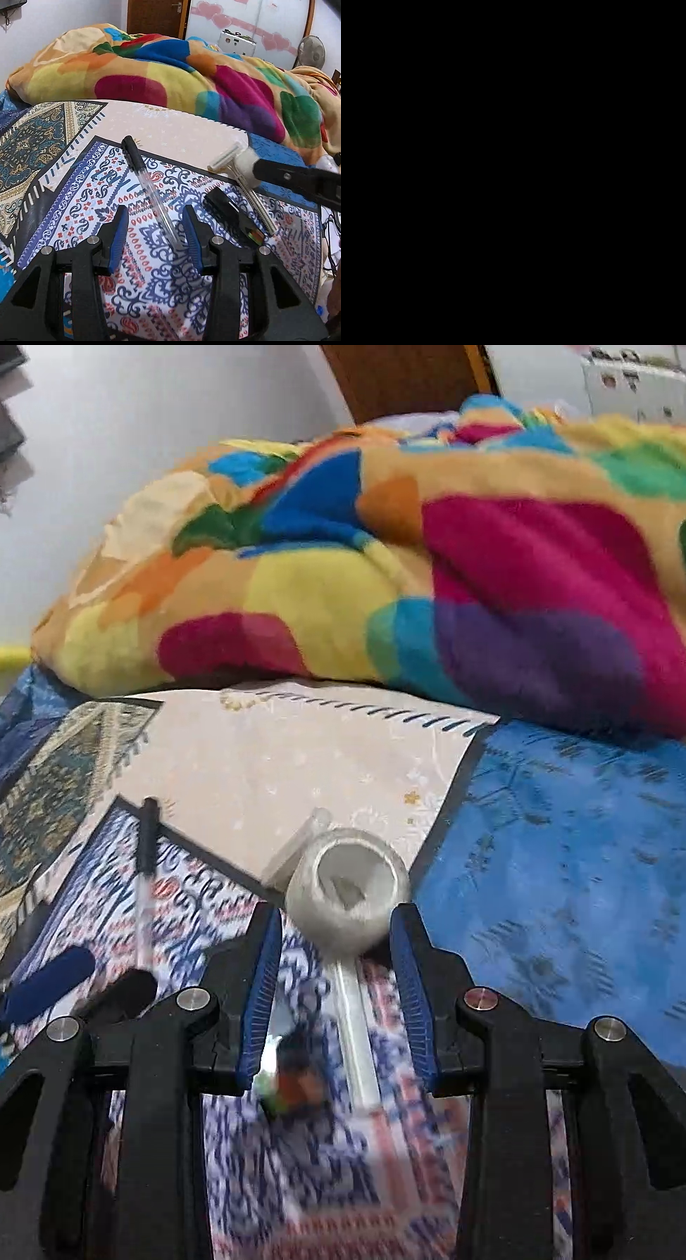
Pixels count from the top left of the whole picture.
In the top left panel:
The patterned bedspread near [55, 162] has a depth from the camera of fifteen centimetres.
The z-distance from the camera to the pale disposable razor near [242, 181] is sixteen centimetres.
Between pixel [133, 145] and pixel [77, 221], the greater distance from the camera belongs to pixel [133, 145].
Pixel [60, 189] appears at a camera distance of thirteen centimetres.
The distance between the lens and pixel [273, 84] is twenty-seven centimetres.
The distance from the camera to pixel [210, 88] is twenty-seven centimetres.
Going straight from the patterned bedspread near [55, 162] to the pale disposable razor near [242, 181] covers twenty-one centimetres.
